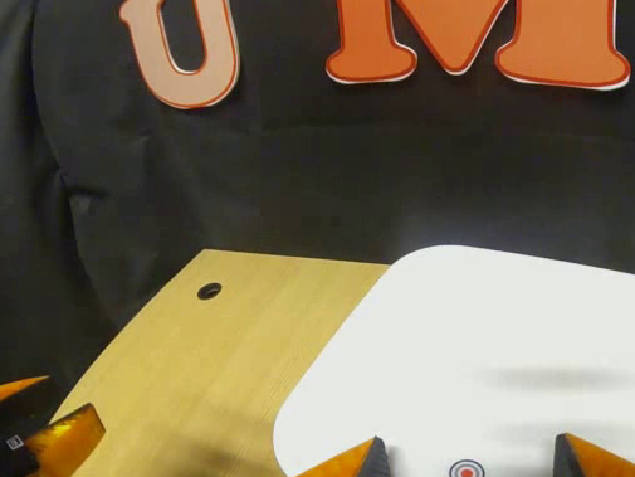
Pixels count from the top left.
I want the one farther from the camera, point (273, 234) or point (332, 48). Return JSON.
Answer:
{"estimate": "point (273, 234)"}
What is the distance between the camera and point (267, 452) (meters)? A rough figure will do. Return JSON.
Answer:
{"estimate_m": 0.45}
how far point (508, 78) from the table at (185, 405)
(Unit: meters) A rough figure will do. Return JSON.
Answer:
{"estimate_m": 0.63}
